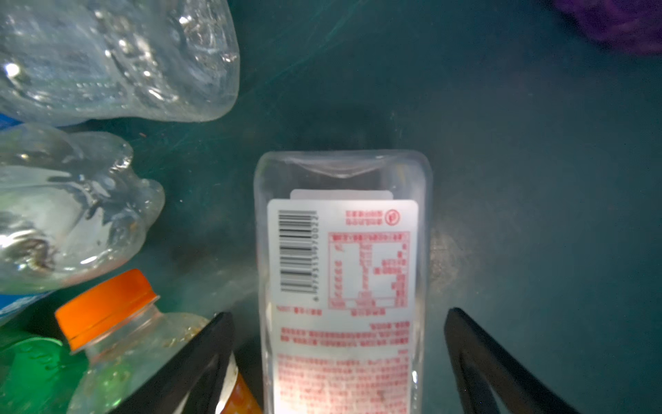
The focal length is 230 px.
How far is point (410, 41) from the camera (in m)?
0.113
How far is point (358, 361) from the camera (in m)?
0.083
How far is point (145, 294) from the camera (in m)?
0.110
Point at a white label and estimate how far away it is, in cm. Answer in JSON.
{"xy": [341, 245], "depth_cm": 8.0}
